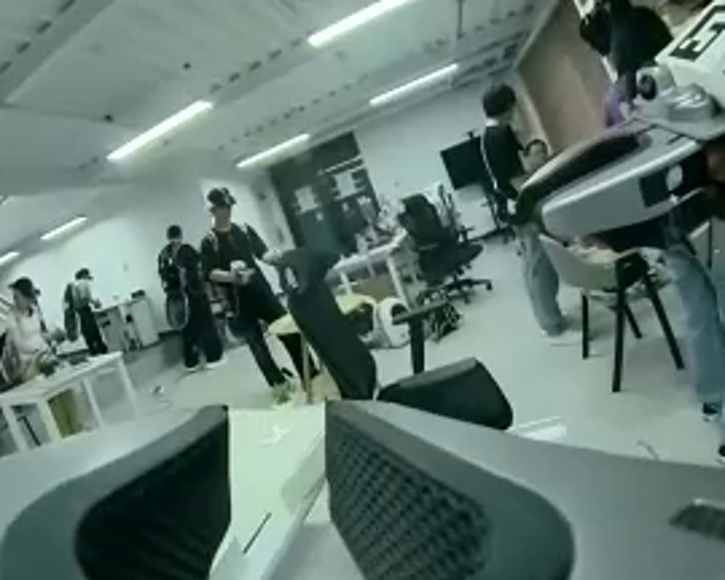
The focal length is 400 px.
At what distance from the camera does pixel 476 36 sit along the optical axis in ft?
13.951

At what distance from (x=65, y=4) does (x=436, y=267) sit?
3.967m

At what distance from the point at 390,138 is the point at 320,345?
12.089 feet

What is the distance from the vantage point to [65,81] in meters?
2.225

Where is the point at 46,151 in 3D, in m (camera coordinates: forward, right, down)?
(3.200, -3.241, -1.354)

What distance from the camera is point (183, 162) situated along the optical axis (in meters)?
4.167

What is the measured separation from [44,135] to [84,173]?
47.60 inches

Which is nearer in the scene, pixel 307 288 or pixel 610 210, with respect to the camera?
pixel 610 210

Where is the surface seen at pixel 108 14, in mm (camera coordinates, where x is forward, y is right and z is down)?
(1562, -1322, -1468)

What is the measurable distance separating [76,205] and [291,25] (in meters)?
3.288

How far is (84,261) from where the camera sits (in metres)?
4.098

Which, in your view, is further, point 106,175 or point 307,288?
point 106,175

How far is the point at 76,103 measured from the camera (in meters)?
2.608

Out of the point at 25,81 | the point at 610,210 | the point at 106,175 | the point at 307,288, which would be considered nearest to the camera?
the point at 610,210

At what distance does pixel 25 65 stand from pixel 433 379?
9.208 feet

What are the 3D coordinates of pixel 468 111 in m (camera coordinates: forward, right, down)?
(4.382, 1.276, -1.979)

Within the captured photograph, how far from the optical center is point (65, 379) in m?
2.209

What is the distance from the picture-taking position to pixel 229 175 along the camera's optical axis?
4.304 m

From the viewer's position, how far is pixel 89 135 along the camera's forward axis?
130.65 inches

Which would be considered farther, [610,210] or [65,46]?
[65,46]

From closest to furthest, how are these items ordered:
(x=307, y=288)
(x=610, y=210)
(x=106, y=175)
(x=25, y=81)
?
(x=610, y=210) → (x=307, y=288) → (x=25, y=81) → (x=106, y=175)

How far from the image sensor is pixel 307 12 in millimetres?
2766

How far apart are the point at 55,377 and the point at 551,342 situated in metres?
3.386
